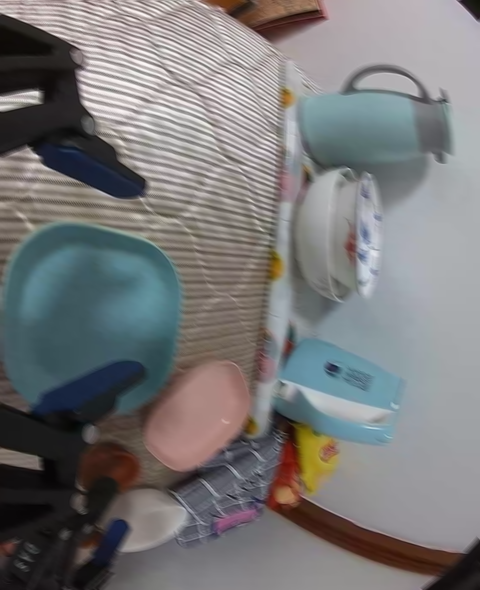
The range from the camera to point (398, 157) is 30 centimeters.
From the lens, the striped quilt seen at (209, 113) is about 23 centimeters away.
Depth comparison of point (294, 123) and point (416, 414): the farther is point (416, 414).
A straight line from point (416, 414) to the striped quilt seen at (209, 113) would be 58 centimeters long.
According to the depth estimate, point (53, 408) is 6 centimeters from the camera.
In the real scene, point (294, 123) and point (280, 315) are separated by 27 centimeters, point to point.
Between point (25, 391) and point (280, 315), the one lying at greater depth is point (280, 315).
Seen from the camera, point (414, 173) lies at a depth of 35 centimeters.
